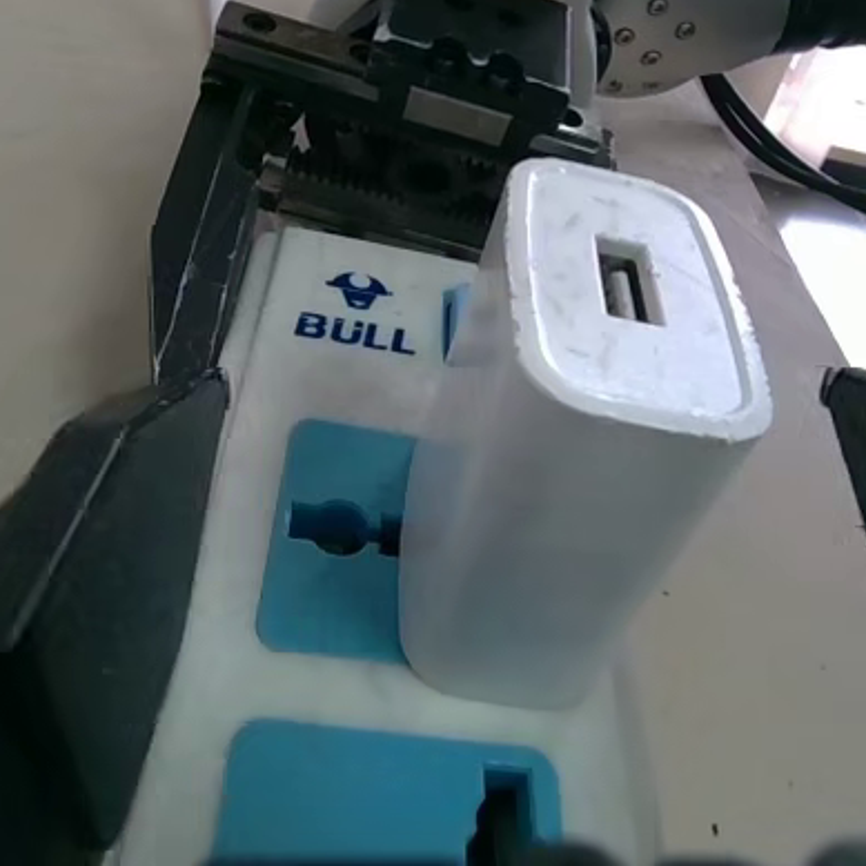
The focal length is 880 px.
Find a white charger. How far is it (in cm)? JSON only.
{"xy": [586, 419], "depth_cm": 7.9}
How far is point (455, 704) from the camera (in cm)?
10.2
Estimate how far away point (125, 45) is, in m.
0.243
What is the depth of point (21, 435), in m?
0.146
